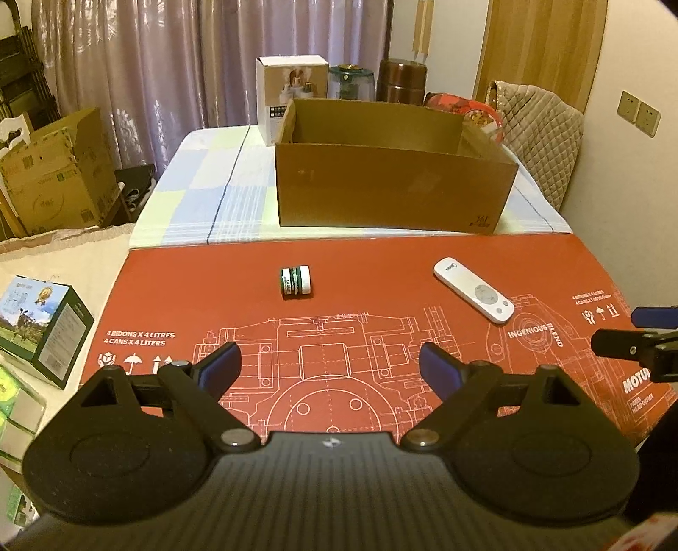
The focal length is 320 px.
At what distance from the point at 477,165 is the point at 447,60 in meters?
0.70

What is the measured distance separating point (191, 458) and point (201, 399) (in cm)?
2.5

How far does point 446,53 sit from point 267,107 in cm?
65.6

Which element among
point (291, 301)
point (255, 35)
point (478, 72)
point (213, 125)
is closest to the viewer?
point (291, 301)

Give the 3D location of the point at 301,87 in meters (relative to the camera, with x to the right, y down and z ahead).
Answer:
(-0.059, -0.367, 0.561)

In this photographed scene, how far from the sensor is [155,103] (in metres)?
1.27

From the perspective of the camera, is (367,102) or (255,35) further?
(255,35)

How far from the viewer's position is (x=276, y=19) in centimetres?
111.1

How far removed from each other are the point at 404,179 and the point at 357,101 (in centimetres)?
21.9

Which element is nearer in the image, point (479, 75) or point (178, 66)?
point (479, 75)

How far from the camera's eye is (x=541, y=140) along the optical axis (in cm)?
75.2

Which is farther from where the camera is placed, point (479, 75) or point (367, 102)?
point (479, 75)

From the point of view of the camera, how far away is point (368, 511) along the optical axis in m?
0.04

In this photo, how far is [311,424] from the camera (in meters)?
0.25

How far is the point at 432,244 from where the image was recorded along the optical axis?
0.44 meters

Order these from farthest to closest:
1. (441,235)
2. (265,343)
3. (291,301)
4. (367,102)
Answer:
1. (367,102)
2. (441,235)
3. (291,301)
4. (265,343)

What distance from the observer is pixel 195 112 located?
135.4cm

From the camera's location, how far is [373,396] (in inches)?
10.87

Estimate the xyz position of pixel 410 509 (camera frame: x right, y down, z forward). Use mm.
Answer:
(13, 40, 40)

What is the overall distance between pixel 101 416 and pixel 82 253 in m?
1.01

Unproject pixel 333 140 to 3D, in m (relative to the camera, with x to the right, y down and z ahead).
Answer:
(0.004, -0.242, 0.558)

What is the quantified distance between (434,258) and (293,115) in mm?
323

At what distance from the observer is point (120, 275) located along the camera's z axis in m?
0.36
